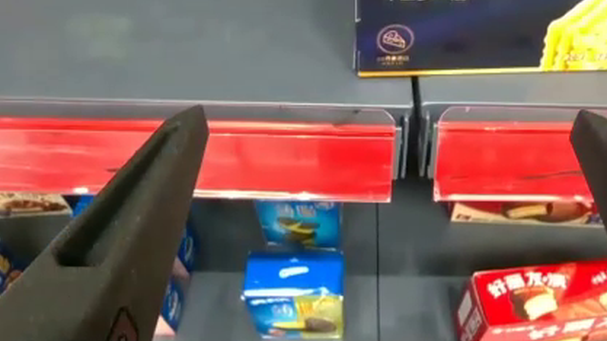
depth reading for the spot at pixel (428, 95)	23 cm.
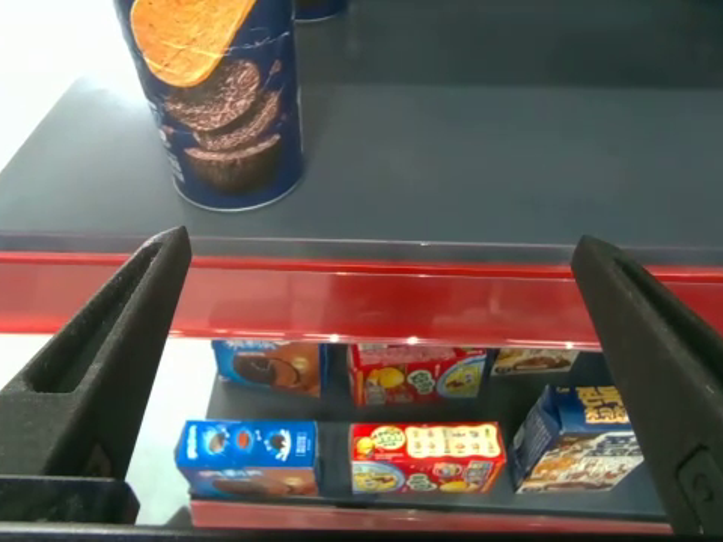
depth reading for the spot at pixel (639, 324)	10 cm.
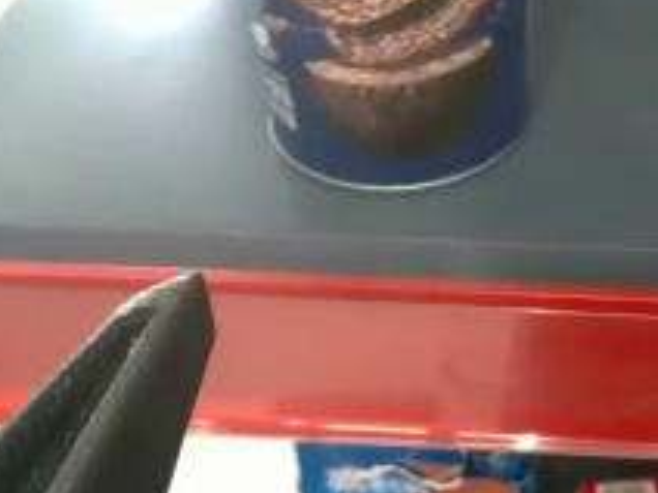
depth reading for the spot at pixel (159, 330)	12 cm.
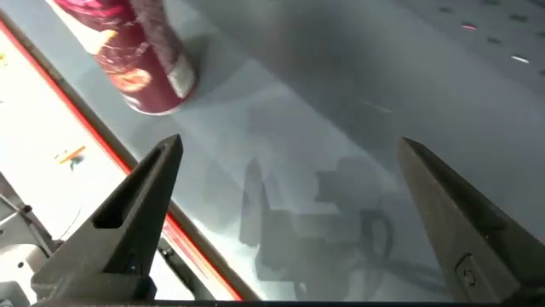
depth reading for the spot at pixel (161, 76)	20 cm.
